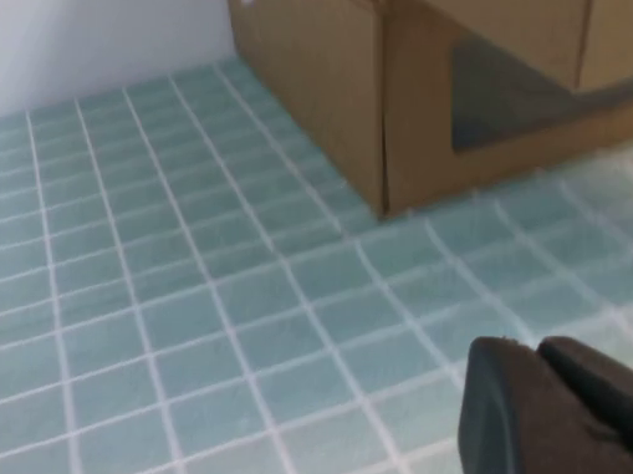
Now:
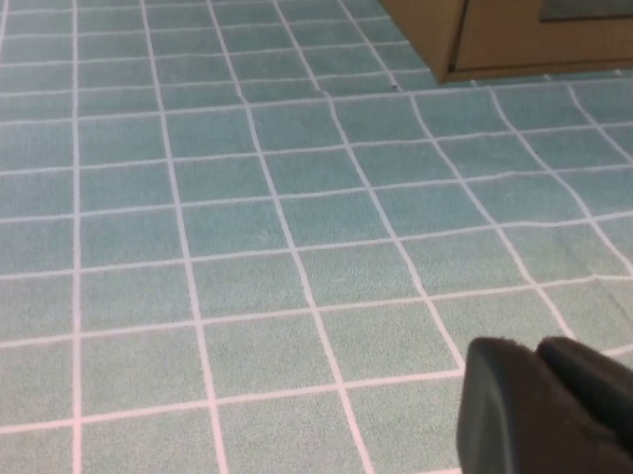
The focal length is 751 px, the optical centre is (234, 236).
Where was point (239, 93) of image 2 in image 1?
[202, 270]
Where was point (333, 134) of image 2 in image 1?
[292, 297]
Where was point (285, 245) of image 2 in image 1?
[265, 427]
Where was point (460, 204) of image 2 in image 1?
[416, 350]
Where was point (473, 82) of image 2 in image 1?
[409, 213]
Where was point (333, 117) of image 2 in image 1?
[290, 279]
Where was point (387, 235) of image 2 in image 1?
[355, 397]
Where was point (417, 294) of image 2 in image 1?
[390, 458]
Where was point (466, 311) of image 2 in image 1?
[436, 466]
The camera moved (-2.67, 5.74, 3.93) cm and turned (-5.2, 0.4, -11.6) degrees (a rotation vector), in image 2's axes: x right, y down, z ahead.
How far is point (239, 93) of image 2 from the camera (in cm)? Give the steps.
In image 1: (202, 270)
Lens distortion: small
Corrected for the turn = (202, 270) rotated by (5.2, -0.4, 11.6) degrees = (197, 195)
Disparity in y = 195 - 93 = 102 px
Pixels from centre = 195 - 236 = -41 px
Depth = (focal length · move down - pixels from centre · move ahead) / disparity = (751 · 5.74 - (-41) · 3.93) / 102 = (4310.74 - (-161.13)) / 102 = 4471.87 / 102 = 43.8 cm
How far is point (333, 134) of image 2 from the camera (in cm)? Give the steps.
In image 1: (292, 297)
Lens distortion: small
Corrected for the turn = (292, 297) rotated by (5.2, -0.4, 11.6) degrees = (280, 239)
Disparity in y = 239 - 134 = 105 px
Pixels from centre = 239 - 236 = 3 px
Depth = (focal length · move down - pixels from centre · move ahead) / disparity = (751 · 5.74 - 3 · 3.93) / 105 = (4310.74 - 11.79) / 105 = 4298.95 / 105 = 40.9 cm
